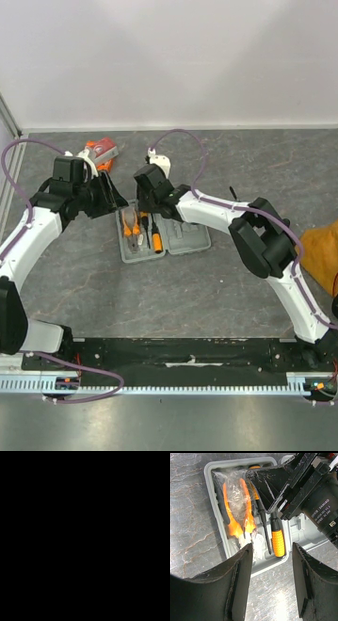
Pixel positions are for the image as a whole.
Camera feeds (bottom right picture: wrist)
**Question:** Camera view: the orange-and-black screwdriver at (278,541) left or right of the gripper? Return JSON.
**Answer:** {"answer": "right"}

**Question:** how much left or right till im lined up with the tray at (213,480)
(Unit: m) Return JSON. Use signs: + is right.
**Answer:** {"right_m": -0.085}

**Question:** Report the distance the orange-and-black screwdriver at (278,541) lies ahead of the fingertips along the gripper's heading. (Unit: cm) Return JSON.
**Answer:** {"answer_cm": 9.1}

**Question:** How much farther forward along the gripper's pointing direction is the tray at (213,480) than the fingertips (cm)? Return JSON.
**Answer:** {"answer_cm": 11.3}

